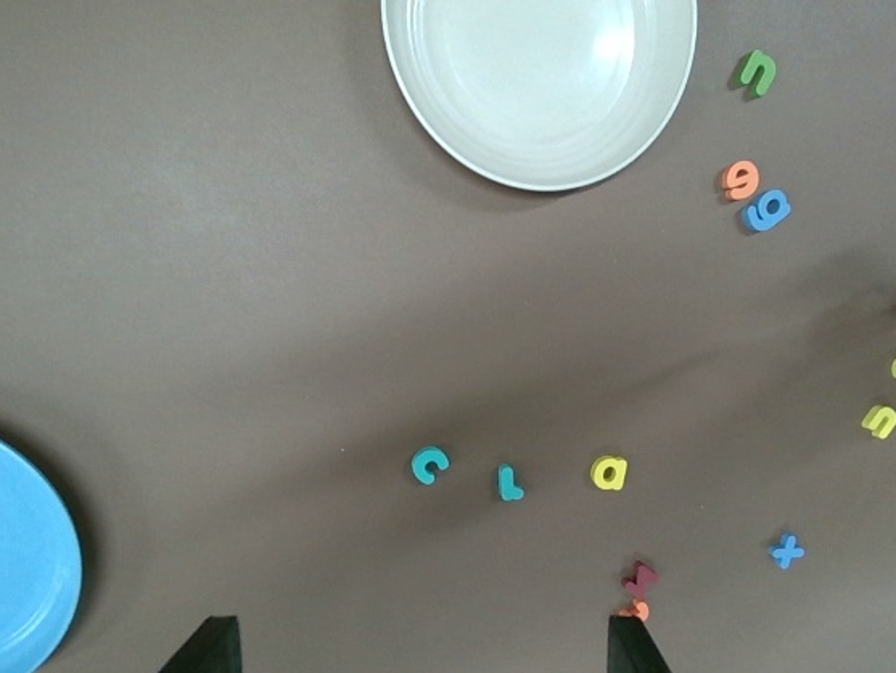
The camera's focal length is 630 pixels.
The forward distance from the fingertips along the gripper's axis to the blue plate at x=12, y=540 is 214 millimeters.
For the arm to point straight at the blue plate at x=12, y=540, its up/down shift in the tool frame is 47 millimeters down.
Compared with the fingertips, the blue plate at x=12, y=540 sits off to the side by 270 millimeters left.
